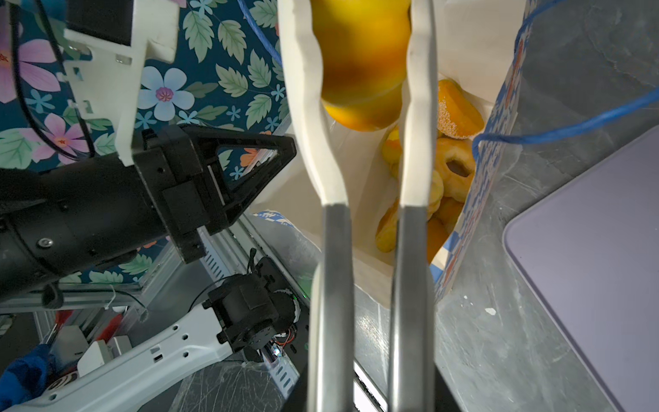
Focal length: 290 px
For this image, determine the depth of pixel (274, 235). No need to be exact.
Answer: Its depth is about 57 cm.
For this image, determine the depth of pixel (187, 151). No need to be exact.
Answer: Its depth is about 19 cm.
For this image, determine the depth of pixel (188, 322). No need to be exact.
Answer: Its depth is about 38 cm.
